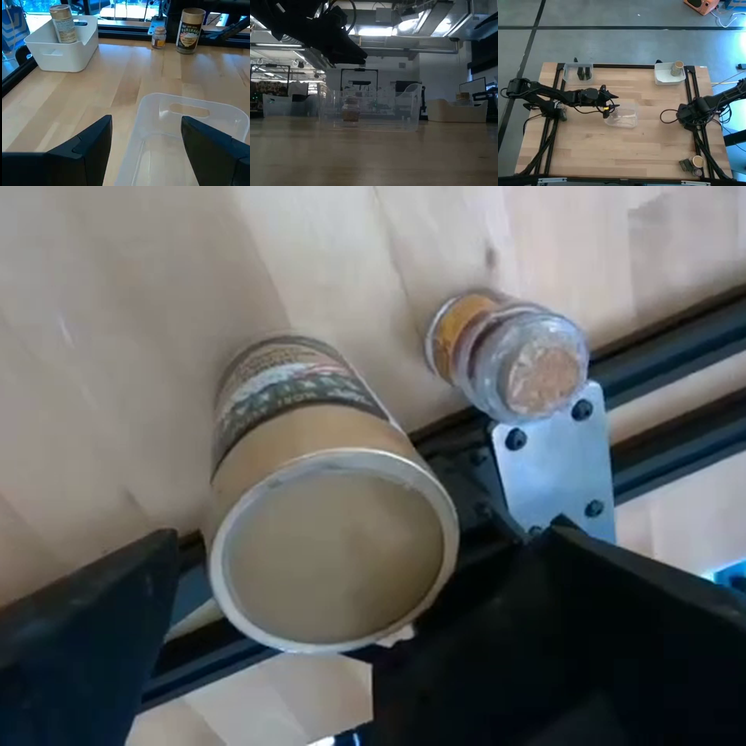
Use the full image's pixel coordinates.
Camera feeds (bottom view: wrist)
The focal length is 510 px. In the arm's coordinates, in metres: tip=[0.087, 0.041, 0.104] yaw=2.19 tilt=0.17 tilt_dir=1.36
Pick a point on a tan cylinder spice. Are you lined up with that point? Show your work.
Tan cylinder spice: at (333, 552)
Going straight down, the gripper lands at: (356, 535)
Offset right in the picture ~ -0.004 m
Offset up in the picture ~ -0.004 m
Picture right, in the arm's axes = (cos(yaw), sin(yaw)) = (cos(2.19), sin(2.19)) = (-0.580, 0.814)
Picture up, in the arm's axes = (-sin(yaw), cos(yaw)) = (-0.814, -0.580)
Move = offset right * picture right + offset up * picture up = -0.004 * (-0.580, 0.814) + (-0.004) * (-0.814, -0.580) = (0.006, -0.001) m
Target = tip + move = (0.087, 0.041) + (0.006, -0.001) = (0.093, 0.040) m
Length of the move = sqrt(0.006**2 + (-0.001)**2) = 0.006 m
Lined up (within 0.02 m)? 0.006 < 0.02, so yes
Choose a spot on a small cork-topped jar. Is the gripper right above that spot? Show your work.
Small cork-topped jar: at (510, 349)
Going straight down, the gripper lands at: (356, 535)
Offset right in the picture ~ 0.061 m
Offset up in the picture ~ 0.025 m
Picture right, in the arm's axes = (cos(yaw), sin(yaw)) = (cos(2.19), sin(2.19)) = (-0.580, 0.814)
Picture up, in the arm's axes = (-sin(yaw), cos(yaw)) = (-0.814, -0.580)
Move = offset right * picture right + offset up * picture up = 0.061 * (-0.580, 0.814) + 0.025 * (-0.814, -0.580) = (-0.056, 0.035) m
Target = tip + move = (0.087, 0.041) + (-0.056, 0.035) = (0.031, 0.076) m
Length of the move = sqrt((-0.056)**2 + 0.035**2) = 0.066 m
Lined up (within 0.02 m)? 0.066 >= 0.02, so no
